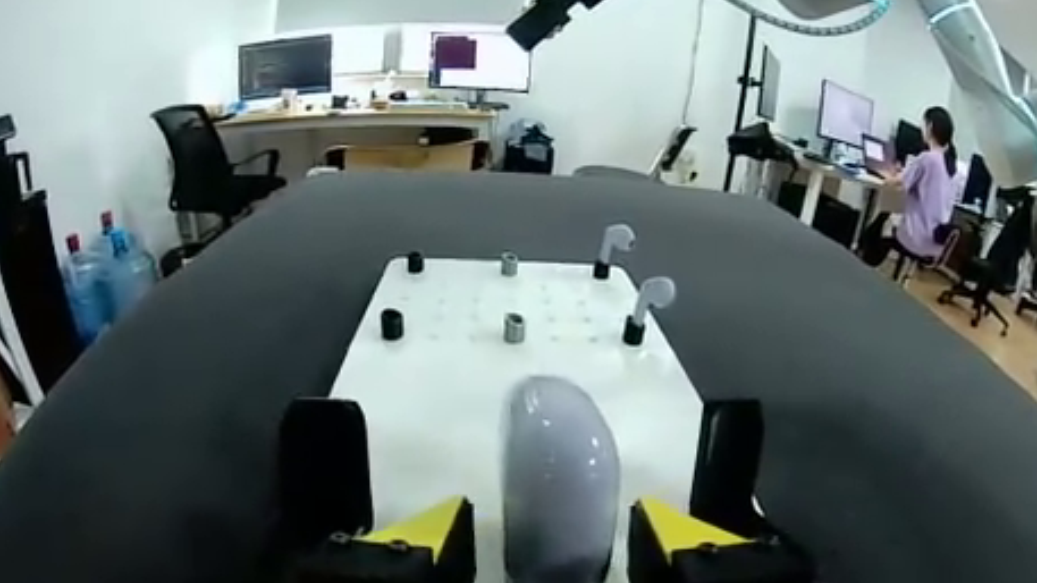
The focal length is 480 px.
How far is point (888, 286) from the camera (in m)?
0.402
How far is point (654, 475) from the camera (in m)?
0.162
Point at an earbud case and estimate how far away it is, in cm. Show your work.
Position in the image: (557, 461)
Edges: (502, 493), (618, 493)
Span in pixels = 618 - 502 = 116 px
Physical span ~ 2.3 cm
Depth = focal length * physical span / span in pixels = 480 * 2.3 / 116 = 9.5 cm
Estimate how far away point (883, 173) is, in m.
2.186
